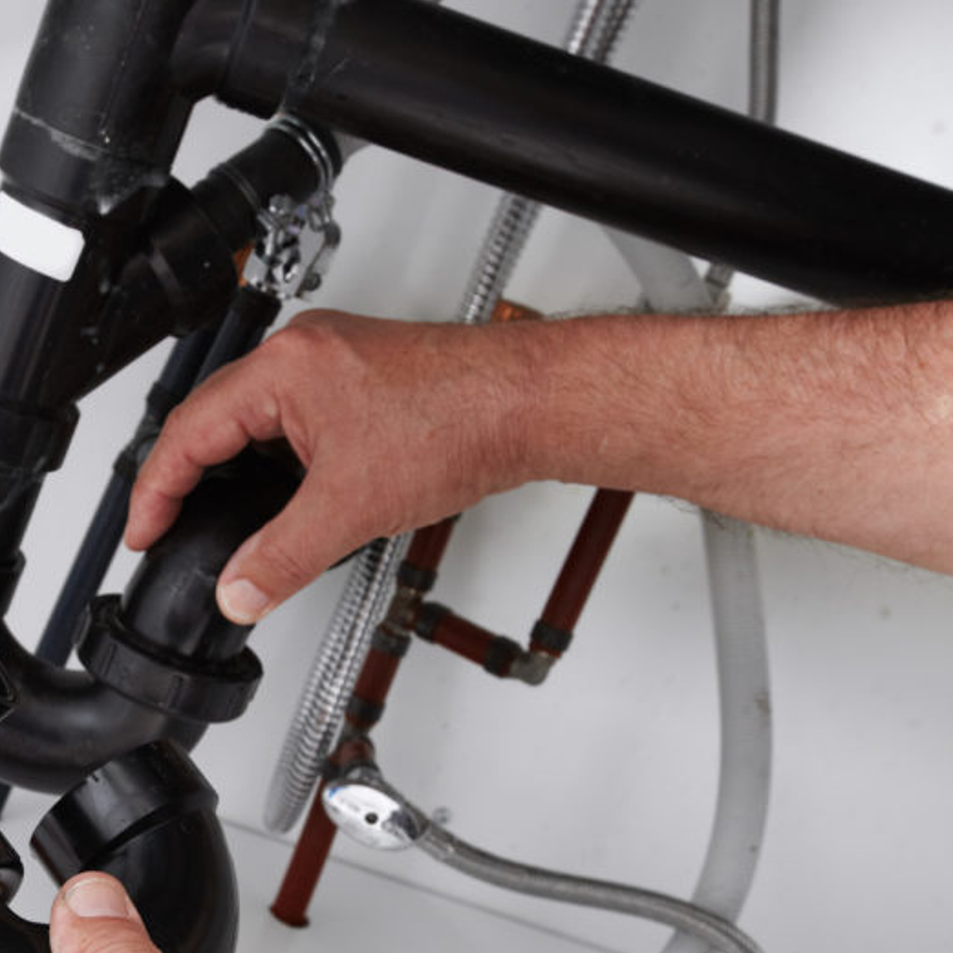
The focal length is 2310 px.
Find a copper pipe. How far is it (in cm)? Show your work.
Location: (364, 710)
Opposite edges: (284, 922), (438, 524)
Apparent size = sqrt((438 - 284)^2 + (922 - 524)^2) = 427 px
Physical size: about 18.0 cm
Depth = focal length * physical size / apparent size = 2310 * 18.0 / 427 = 97.4 cm
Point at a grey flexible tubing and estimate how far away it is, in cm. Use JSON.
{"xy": [721, 855], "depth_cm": 95.8}
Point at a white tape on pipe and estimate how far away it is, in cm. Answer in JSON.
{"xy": [33, 238], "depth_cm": 71.4}
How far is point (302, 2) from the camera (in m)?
0.707
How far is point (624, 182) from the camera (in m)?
0.736
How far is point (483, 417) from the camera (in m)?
0.727
